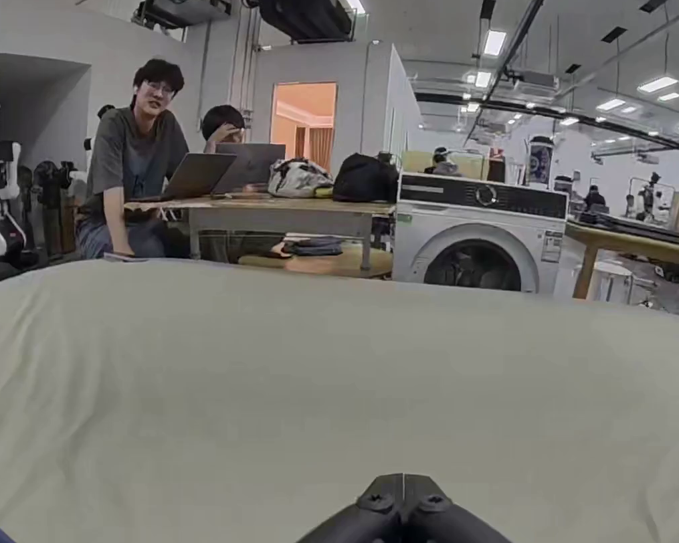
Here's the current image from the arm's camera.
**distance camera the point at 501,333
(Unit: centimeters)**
65.0 cm

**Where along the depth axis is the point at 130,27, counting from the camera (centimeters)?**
424.4 cm

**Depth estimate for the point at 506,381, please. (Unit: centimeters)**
47.3 cm

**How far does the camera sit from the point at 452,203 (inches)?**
47.5 in

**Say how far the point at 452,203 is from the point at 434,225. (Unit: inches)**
3.8 in

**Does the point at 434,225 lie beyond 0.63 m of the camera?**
Yes

